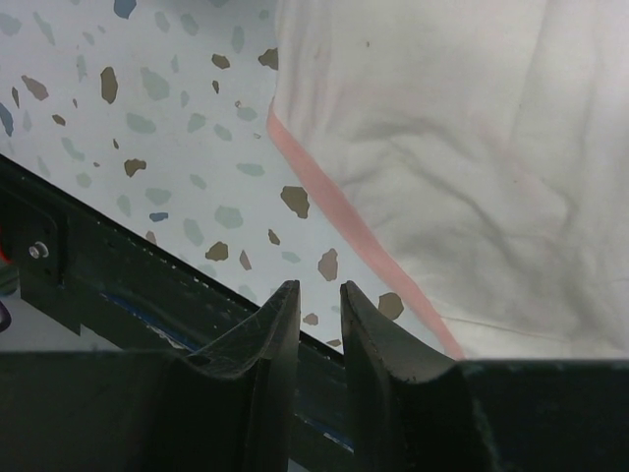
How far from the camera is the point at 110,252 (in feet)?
0.906

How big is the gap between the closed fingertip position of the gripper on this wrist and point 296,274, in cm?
8.1

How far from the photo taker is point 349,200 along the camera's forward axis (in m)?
0.196

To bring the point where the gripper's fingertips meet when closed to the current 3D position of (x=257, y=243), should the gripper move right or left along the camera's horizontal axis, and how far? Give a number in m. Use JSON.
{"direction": "left", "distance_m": 0.037}

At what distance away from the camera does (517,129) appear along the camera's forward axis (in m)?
0.157

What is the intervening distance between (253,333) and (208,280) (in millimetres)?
174

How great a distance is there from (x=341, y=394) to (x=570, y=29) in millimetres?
225

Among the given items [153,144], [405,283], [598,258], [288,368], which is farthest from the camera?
[153,144]

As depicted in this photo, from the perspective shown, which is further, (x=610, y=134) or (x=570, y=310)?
(x=570, y=310)

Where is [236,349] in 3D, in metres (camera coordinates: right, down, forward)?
(-0.018, 0.023, 0.082)

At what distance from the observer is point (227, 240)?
0.775 feet

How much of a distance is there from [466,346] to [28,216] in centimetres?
31.1

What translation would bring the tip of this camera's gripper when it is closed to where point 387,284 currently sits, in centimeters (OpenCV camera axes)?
(3.7, 0.5, 6.0)

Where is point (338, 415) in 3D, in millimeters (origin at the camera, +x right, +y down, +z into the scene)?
(11, 118, 262)

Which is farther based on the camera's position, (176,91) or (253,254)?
(253,254)

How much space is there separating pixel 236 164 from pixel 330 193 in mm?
56

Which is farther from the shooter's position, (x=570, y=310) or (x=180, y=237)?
(x=180, y=237)

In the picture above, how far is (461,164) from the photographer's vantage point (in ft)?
0.559

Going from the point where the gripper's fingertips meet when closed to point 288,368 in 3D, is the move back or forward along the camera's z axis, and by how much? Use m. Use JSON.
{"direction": "back", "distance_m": 0.032}

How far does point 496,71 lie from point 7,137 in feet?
1.026

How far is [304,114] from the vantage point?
186 millimetres

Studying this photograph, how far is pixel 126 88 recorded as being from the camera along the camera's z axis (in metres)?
0.216

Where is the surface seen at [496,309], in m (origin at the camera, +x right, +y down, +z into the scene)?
(0.088, 0.034, 0.193)

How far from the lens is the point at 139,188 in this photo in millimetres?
244

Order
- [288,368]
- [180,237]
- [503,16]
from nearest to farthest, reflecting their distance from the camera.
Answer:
[288,368] < [503,16] < [180,237]

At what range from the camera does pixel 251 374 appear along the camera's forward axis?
0.064 m

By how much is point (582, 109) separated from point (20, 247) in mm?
374
